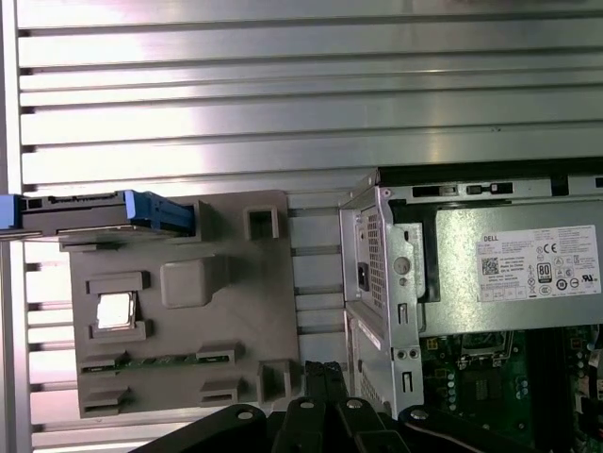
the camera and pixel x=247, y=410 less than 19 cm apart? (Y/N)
Y.
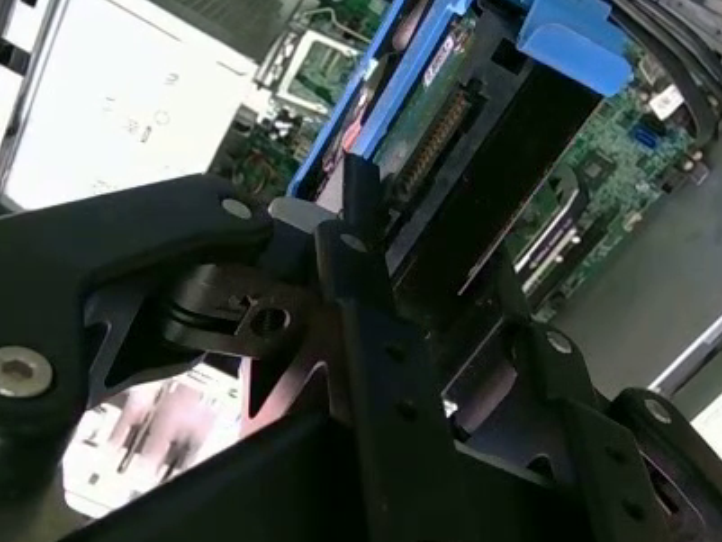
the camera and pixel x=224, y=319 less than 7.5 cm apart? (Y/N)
N.
